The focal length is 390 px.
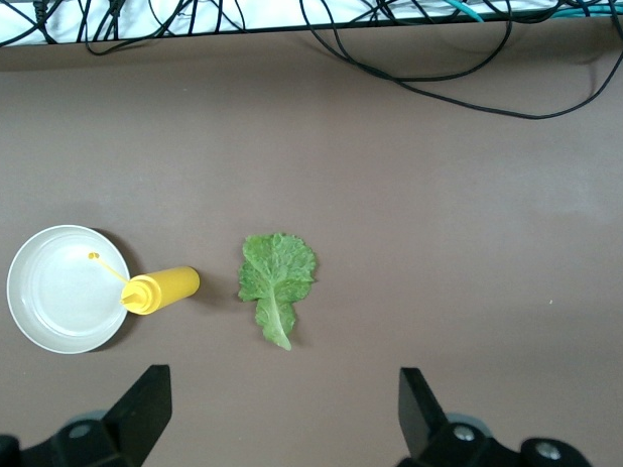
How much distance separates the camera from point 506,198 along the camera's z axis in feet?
1.868

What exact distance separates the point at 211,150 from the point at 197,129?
0.040 meters

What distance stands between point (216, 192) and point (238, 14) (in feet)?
0.907

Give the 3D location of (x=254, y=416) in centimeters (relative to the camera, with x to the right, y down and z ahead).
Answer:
(-8.8, 28.1, 59.7)

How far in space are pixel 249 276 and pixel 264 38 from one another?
36.5 cm

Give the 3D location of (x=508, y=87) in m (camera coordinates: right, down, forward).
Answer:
(0.290, -0.216, 0.569)

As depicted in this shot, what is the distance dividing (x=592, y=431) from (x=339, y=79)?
0.638 metres

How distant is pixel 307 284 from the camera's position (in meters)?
0.586

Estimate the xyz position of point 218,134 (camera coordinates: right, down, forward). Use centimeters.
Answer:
(-14.4, -15.2, 60.2)

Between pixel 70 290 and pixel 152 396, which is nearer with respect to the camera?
pixel 152 396

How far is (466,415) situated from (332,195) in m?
0.383

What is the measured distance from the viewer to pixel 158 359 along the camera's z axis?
60.9 centimetres

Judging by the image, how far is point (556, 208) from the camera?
0.564 m

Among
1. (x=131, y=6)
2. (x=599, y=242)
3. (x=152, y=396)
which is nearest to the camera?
(x=152, y=396)

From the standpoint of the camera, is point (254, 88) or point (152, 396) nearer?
point (152, 396)

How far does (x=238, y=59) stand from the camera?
60.1 cm

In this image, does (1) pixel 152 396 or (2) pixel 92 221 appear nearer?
(1) pixel 152 396

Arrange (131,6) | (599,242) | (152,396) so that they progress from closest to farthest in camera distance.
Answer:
(152,396), (599,242), (131,6)

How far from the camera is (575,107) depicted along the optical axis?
1.844ft

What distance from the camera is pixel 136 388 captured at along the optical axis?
5.08 inches

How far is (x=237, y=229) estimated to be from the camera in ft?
1.968

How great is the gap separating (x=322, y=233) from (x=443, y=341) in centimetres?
24.1

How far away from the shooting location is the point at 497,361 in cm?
57.0
